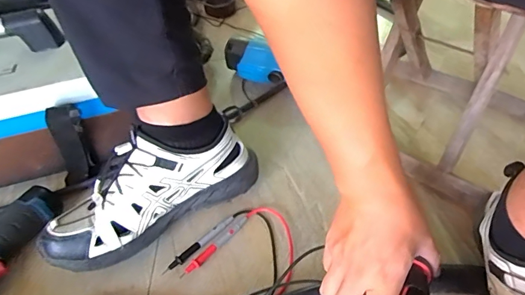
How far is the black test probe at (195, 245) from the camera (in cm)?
53.1
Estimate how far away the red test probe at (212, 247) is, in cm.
52.7
